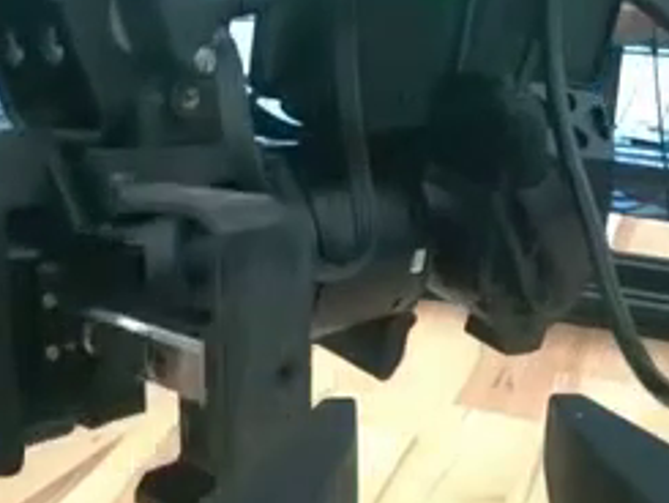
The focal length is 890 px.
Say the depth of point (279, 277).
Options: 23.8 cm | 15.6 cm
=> 15.6 cm
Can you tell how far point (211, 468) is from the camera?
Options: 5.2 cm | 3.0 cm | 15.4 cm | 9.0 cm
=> 15.4 cm
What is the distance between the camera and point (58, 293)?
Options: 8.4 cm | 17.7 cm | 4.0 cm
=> 17.7 cm
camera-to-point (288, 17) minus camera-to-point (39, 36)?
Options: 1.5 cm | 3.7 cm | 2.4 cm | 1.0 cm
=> 3.7 cm
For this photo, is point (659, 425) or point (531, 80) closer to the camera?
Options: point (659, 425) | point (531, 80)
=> point (531, 80)
